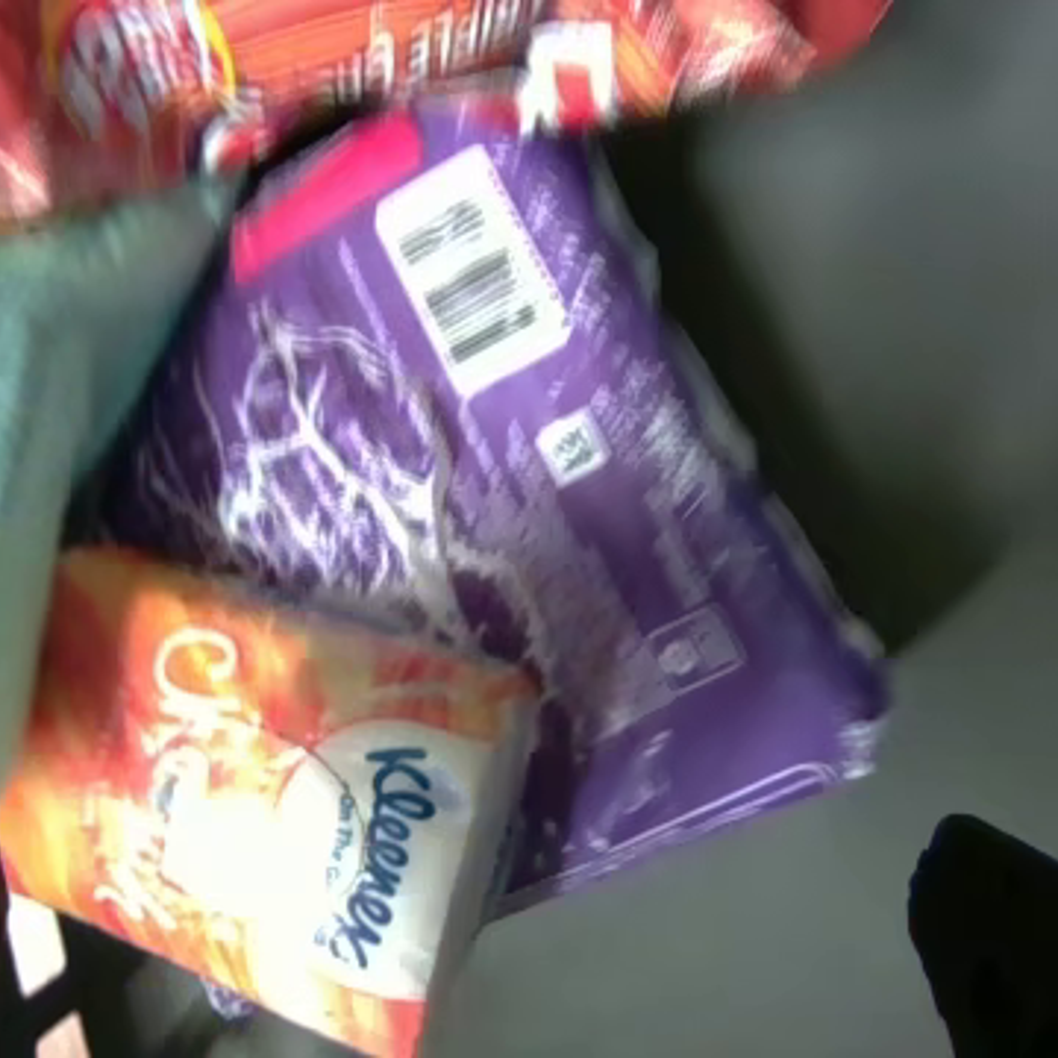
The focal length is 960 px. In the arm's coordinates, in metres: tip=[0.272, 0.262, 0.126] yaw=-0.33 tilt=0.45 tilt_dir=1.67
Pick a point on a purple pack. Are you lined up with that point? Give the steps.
Purple pack: at (430, 445)
Going straight down, the gripper lands at: (490, 779)
Offset right in the image ~ -0.013 m
Offset up in the image ~ 0.044 m
Image right, in the arm's axes = (cos(yaw), sin(yaw)) = (cos(-0.33), sin(-0.33)) = (0.946, -0.324)
Image up, in the arm's axes = (-sin(yaw), cos(yaw)) = (0.324, 0.946)
Move = offset right * image right + offset up * image up = -0.013 * (0.946, -0.324) + 0.044 * (0.324, 0.946) = (0.002, 0.046) m
Goal = tip + move = (0.272, 0.262) + (0.002, 0.046) = (0.274, 0.308) m
Length of the move = sqrt(0.002**2 + 0.046**2) = 0.046 m
Lined up (within 0.02 m)? 0.046 >= 0.02, so no
